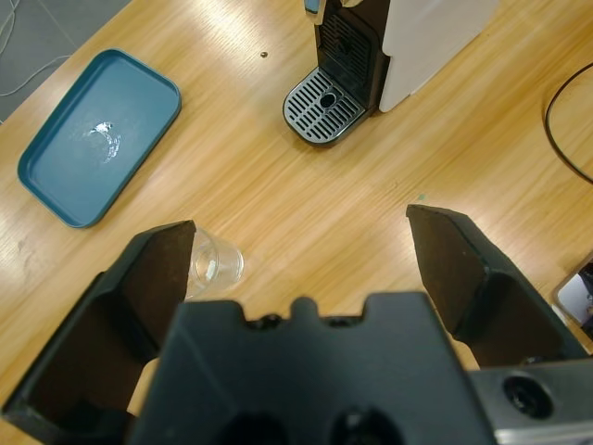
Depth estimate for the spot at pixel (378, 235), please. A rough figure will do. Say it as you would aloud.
Thirty-two centimetres
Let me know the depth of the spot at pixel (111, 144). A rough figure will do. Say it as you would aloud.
Thirty-eight centimetres
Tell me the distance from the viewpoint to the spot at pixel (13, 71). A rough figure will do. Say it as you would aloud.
One hundred twenty-eight centimetres
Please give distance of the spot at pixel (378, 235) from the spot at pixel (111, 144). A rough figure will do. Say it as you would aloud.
Thirty-eight centimetres
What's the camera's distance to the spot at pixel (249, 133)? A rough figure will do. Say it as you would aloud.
Thirty-six centimetres
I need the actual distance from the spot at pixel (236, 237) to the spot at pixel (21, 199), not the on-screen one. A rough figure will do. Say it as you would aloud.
Thirty-three centimetres
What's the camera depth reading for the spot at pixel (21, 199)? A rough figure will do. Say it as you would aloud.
Thirty-nine centimetres
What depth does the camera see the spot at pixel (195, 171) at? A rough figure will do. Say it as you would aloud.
Thirty-six centimetres
